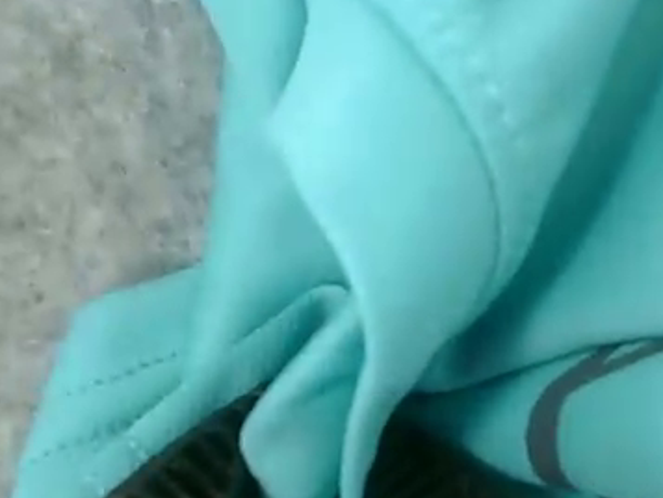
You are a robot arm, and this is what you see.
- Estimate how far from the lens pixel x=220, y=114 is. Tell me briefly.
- The depth is 5.1 in.
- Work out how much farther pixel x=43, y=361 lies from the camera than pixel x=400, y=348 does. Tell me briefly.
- 1.0 in, approximately.
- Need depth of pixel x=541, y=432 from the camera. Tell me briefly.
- I'd say 4.5 in.
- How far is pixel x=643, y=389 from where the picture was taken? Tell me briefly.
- It's about 4.4 in away.
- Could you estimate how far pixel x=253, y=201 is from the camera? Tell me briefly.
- That's 4.6 in.
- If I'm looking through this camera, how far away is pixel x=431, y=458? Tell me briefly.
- Around 4.3 in.
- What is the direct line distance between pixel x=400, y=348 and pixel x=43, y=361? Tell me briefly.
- Estimated: 2.3 in.
